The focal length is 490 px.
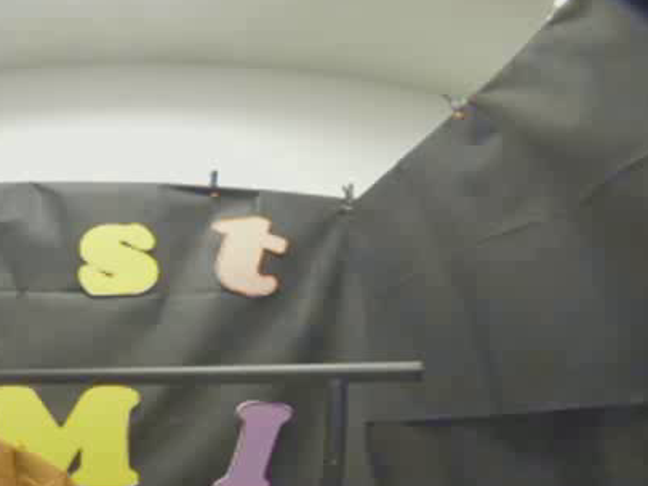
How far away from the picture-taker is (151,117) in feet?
5.303

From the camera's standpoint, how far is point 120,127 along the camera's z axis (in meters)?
1.552

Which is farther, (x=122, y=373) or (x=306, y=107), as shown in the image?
(x=306, y=107)

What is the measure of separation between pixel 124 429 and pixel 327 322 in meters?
0.552

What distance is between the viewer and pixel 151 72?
1.778 metres

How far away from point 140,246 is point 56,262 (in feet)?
0.663

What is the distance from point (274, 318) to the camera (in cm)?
110.2

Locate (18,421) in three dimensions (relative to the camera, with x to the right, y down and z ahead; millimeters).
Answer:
(-659, 434, 822)

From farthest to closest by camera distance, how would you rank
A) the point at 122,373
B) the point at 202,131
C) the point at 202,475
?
the point at 202,131 > the point at 202,475 > the point at 122,373

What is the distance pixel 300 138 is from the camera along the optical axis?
1.767 m

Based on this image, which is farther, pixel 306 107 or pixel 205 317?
pixel 306 107

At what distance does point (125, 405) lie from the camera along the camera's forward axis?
920 mm

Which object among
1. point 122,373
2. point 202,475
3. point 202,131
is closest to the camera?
point 122,373

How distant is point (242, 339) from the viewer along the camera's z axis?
1.057m

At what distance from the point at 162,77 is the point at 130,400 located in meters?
1.451

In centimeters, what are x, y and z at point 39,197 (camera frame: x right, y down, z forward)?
(-67.2, -15.7, 104.8)

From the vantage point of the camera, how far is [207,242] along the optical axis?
1.144 meters

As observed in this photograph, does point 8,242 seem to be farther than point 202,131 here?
No

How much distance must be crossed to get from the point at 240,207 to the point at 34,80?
1118mm

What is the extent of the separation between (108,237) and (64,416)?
0.494m

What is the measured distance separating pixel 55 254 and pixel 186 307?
0.339 m

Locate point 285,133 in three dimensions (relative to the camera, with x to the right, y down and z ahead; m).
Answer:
(-0.090, -0.460, 1.758)

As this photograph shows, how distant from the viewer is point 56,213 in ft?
3.451
